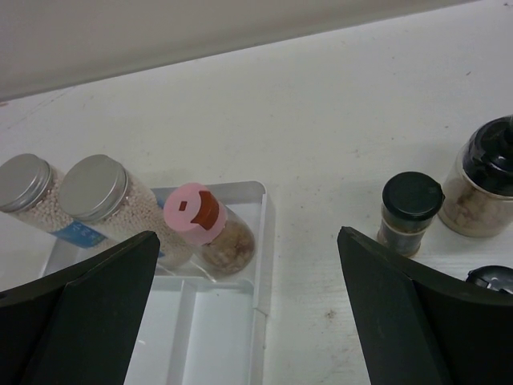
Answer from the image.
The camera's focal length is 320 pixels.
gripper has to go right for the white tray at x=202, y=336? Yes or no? no
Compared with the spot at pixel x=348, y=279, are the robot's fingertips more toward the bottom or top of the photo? top
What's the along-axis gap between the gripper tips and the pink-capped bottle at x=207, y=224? 7.2 cm
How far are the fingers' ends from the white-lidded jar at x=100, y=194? 15.5 cm
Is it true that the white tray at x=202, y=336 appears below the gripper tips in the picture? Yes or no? yes
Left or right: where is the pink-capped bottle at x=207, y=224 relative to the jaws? left
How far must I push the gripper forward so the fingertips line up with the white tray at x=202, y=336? 1.5 cm
